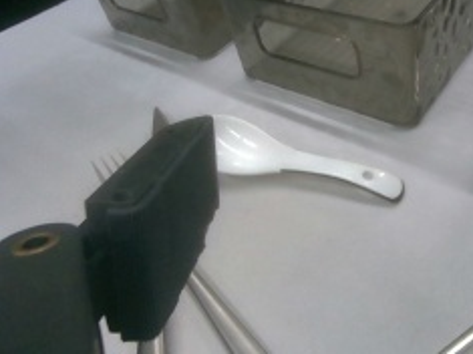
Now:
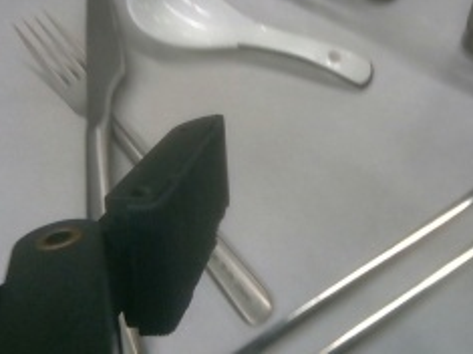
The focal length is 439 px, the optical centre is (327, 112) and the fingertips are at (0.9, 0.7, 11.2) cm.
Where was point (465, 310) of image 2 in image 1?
out of view
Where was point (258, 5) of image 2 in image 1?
[298, 136]
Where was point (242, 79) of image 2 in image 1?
[285, 200]
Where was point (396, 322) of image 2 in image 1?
out of view
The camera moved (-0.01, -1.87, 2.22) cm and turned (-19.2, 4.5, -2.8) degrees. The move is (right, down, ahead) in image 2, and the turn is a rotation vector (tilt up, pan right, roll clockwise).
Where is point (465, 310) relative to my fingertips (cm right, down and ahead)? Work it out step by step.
Match in image 1: out of view, so can't triangulate
Depth by eye ≈ 16.7 cm
Right of the camera = (x − centre x) × depth / focal length = (465 − 327) × 16.7 / 439 = 5.2 cm
Down from the camera = (y − centre y) × depth / focal length = (310 − 112) × 16.7 / 439 = 7.5 cm
Offset = (right, down, depth) − fingertips = (5.2, 7.5, 16.7) − (0.9, 0.7, 11.2) = (4.3, 6.8, 5.5) cm
If I closed now, would that point be between the fingertips? no
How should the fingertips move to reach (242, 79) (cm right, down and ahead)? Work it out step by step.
Match in image 1: (285, 200)
Lens distortion: small
Corrected for the turn = (285, 200) rotated by (19.2, -4.5, 2.8) degrees = (249, 48)
Shift in y = 48 − 79 = -31 px
Pixels from centre = 48 − 112 = -64 px
Depth = (focal length × move down − pixels from centre × move ahead) / shift = (439 × (-1.87) − (-64) × 2.22) / (-31) = (-820.93 − (-142.08)) / (-31) = -678.85 / (-31) = 21.9 cm
Right of the camera = (x − centre x) × depth / focal length = (242 − 327) × 21.9 / 439 = -4.2 cm
Down from the camera = (y − centre y) × depth / focal length = (79 − 112) × 21.9 / 439 = -1.6 cm
Offset = (right, down, depth) − fingertips = (-4.2, -1.6, 21.9) − (0.9, 0.7, 11.2) = (-5.1, -2.3, 10.7) cm
If I closed now, would that point be between the fingertips? no
